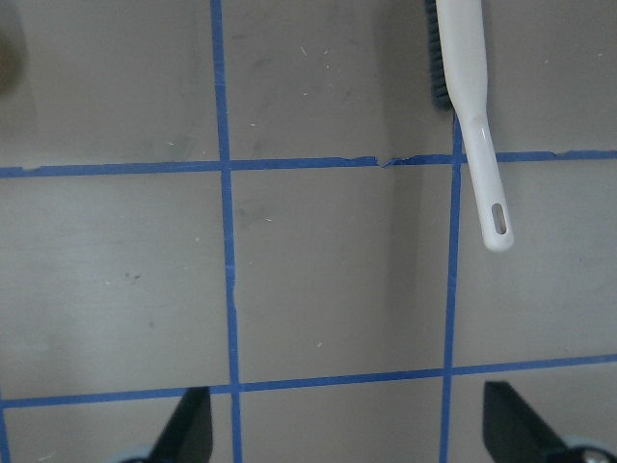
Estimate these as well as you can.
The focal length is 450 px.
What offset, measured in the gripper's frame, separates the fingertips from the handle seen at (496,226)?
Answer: Roughly 15.1 cm right, 3.9 cm up and 24.5 cm forward.
